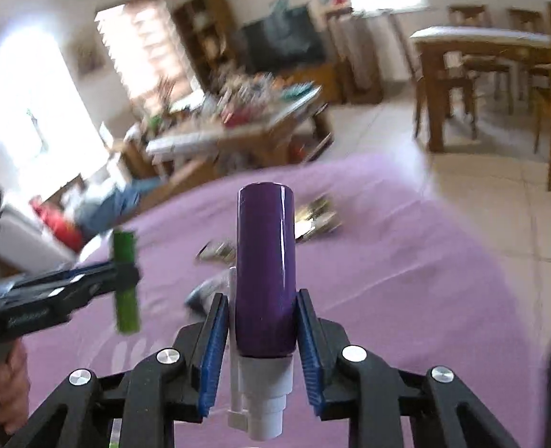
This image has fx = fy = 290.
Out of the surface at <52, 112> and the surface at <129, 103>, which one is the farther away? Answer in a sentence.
Ranking the surface at <52, 112> and the surface at <129, 103> by depth, the farther comes out as the surface at <129, 103>.
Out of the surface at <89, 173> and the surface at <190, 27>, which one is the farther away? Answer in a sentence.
Ranking the surface at <89, 173> and the surface at <190, 27> by depth, the farther comes out as the surface at <190, 27>.
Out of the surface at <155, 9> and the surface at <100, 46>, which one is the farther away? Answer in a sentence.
Ranking the surface at <155, 9> and the surface at <100, 46> by depth, the farther comes out as the surface at <155, 9>.
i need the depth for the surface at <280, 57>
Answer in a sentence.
The distance between the lens and the surface at <280, 57> is 10.3 feet.
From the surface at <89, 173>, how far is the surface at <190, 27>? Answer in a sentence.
Measured in 3D, the distance from the surface at <89, 173> to the surface at <190, 27> is 8.3 feet.
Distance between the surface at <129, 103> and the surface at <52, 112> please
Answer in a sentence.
As the crow flies, the surface at <129, 103> to the surface at <52, 112> is 3.5 feet.
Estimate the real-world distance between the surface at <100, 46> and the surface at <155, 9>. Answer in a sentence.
The segment joining the surface at <100, 46> and the surface at <155, 9> has a length of 3.6 feet.
